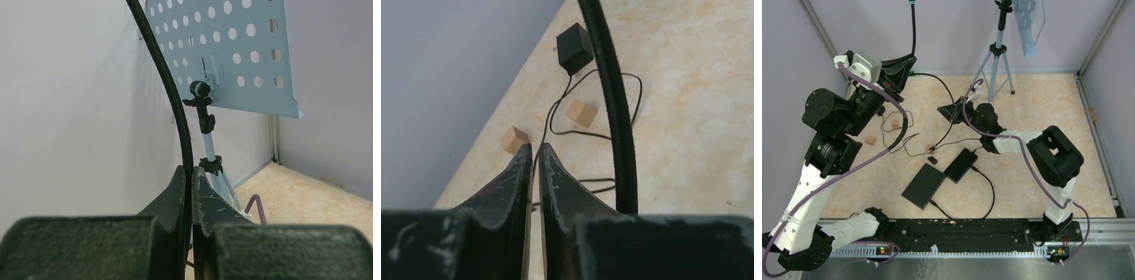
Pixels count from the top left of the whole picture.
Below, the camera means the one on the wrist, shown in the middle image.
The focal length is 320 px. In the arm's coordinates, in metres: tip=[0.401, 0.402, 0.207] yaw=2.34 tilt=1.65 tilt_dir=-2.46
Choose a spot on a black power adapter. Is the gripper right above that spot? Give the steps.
Black power adapter: at (574, 47)
Spot straight below the gripper: (706, 260)
Gap right in the image ≈ -0.063 m
Gap up in the image ≈ 0.312 m
Image right, in the arm's axes = (cos(yaw), sin(yaw)) = (cos(2.34), sin(2.34)) = (-0.696, 0.718)
Image up, in the arm's axes = (-sin(yaw), cos(yaw)) = (-0.718, -0.696)
Move = gap right × image right + gap up × image up = -0.063 × (-0.696, 0.718) + 0.312 × (-0.718, -0.696) = (-0.180, -0.262) m
New position = tip + move = (0.401, 0.402) + (-0.180, -0.262) = (0.221, 0.140) m
Distance to move = √((-0.180)² + (-0.262)²) = 0.318 m
Lined up (within 0.02 m)? 0.318 ≥ 0.02, so no
